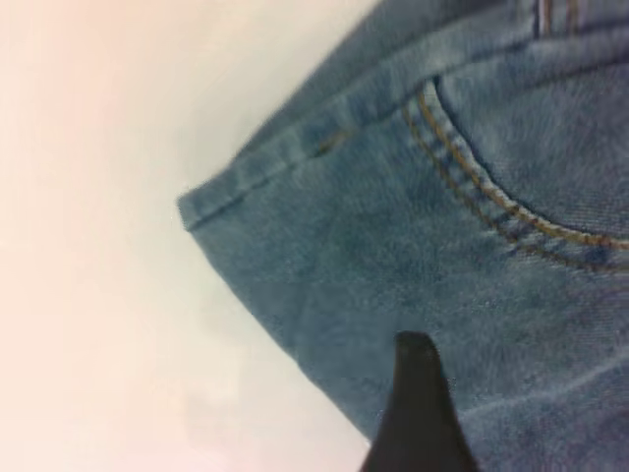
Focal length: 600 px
Q1. Estimate depth: point (x=4, y=339). (Unit: metres)
A1. 0.333 metres

Q2. Which one is farther, camera-wise: point (x=59, y=178) or point (x=71, y=409)?
A2. Point (x=71, y=409)

Q3. camera to point (x=192, y=125) distance pls
(Unit: metres)
A3. 0.258 metres

Q4. Point (x=190, y=63) to point (x=150, y=125), how far (metres)?
A4. 0.034 metres

Q5. Depth reading at point (x=442, y=222) (metres)?
A5. 0.236 metres

Q6. distance from point (x=4, y=339) to point (x=71, y=409) (metres)?
A6. 0.053 metres

Q7. What's the camera's distance to point (x=150, y=125) (metres)?
A7. 0.264 metres

